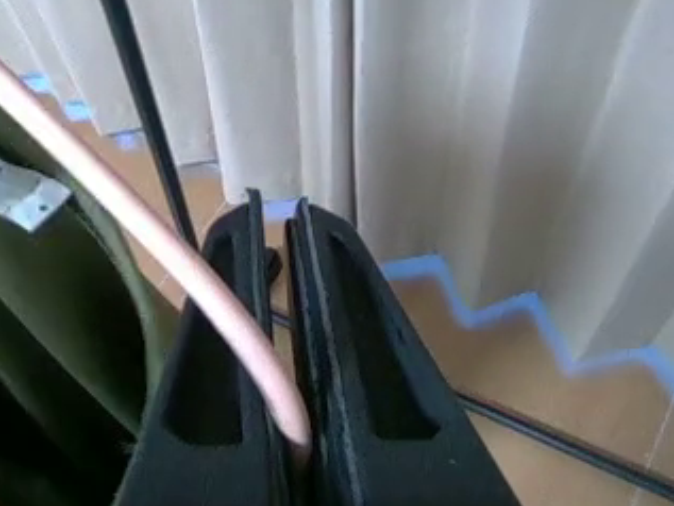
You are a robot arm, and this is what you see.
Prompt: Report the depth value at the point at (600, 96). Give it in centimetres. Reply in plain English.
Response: The point at (600, 96) sits 79.9 cm from the camera.

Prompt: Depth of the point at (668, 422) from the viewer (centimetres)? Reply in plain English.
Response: In camera coordinates, the point at (668, 422) has a depth of 103.5 cm.

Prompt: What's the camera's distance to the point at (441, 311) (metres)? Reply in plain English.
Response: From the lens, the point at (441, 311) is about 1.120 m away.

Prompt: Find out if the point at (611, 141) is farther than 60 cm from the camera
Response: Yes.

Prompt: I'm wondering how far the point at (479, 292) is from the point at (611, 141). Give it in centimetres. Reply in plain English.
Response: A string stretched from the point at (611, 141) to the point at (479, 292) would measure 32.3 cm.

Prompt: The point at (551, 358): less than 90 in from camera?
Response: Yes.

